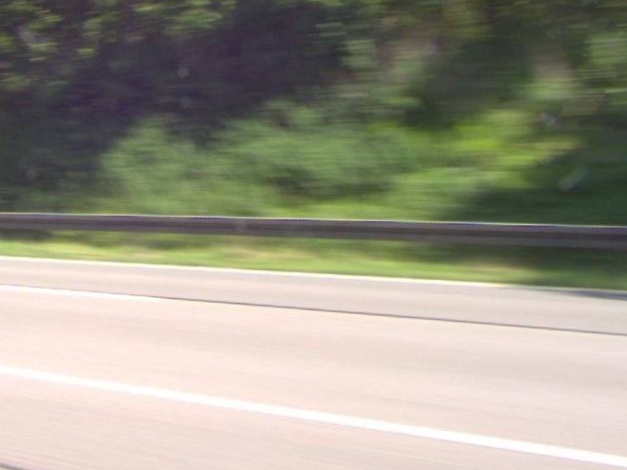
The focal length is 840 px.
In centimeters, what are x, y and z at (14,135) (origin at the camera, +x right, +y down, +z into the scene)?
(-850, -272, 2288)

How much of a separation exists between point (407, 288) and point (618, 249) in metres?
2.99

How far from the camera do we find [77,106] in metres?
23.1

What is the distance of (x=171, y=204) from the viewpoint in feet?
61.3

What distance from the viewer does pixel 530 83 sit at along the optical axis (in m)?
20.6

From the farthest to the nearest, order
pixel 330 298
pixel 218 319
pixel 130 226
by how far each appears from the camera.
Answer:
pixel 130 226
pixel 330 298
pixel 218 319

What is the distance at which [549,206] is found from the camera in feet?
56.4

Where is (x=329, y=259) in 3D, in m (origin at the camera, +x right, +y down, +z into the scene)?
(0.24, 0.44, 16.58)

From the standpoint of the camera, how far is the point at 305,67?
21262 mm

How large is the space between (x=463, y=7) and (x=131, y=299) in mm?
19879

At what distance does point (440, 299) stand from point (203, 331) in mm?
3826

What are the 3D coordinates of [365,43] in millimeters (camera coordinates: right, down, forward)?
(1227, -4570, 21335)

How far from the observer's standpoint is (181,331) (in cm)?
814

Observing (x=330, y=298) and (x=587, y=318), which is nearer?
(x=587, y=318)

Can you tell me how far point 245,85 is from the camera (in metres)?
21.7

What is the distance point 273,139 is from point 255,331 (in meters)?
12.6

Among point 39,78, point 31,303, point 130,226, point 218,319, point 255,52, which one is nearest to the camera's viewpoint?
point 218,319

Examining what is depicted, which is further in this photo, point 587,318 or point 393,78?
point 393,78

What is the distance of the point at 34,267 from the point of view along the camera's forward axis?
1343 centimetres

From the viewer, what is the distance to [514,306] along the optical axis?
418 inches

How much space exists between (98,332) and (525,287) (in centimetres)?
656

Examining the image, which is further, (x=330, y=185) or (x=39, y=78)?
(x=39, y=78)

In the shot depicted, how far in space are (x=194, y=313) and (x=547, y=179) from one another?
33.7 ft
